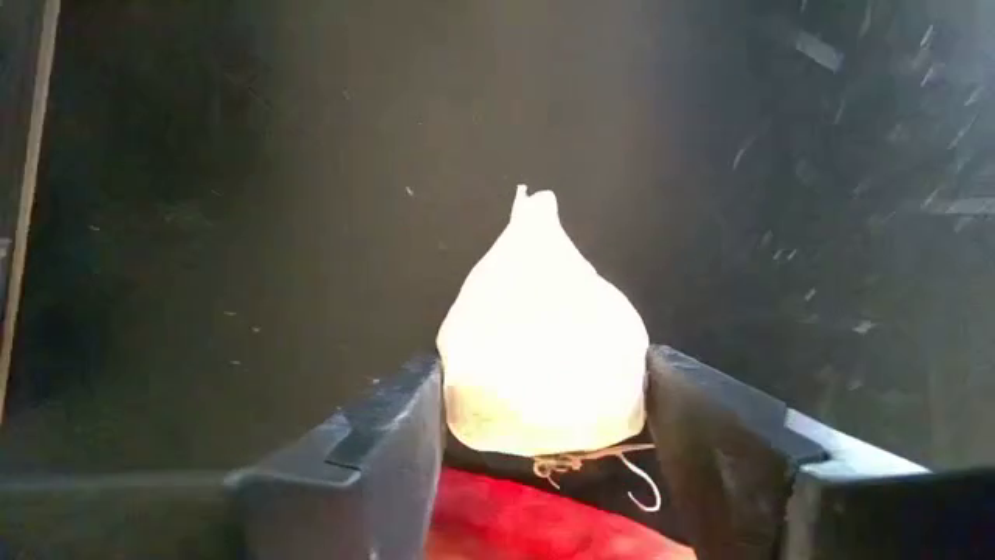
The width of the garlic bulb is 1.6 in.
